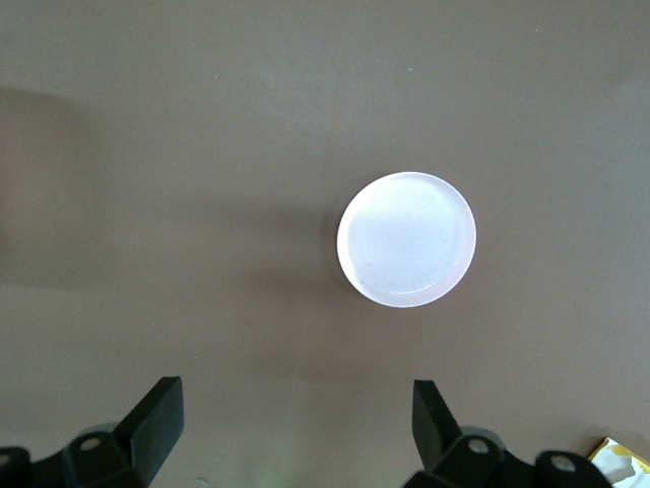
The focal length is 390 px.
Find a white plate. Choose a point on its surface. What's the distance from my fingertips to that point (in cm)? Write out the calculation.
Where the fingertips would meet: pixel (301, 388), depth ≈ 16.4 cm
White plate: pixel (406, 238), depth ≈ 53.7 cm
Ahead = object depth − fingertip depth = 53.7 − 16.4 = 37.3 cm
Right of the fingertips ≈ 11.9 cm
Down from the fingertips ≈ -7.0 cm
Straight-line distance = √(ahead² + right² + down²) = √(37.3² + 11.9² + (-7.0)²) = 39.8 cm
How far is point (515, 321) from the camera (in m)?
0.574
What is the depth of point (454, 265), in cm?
54.3
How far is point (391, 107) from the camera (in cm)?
49.7
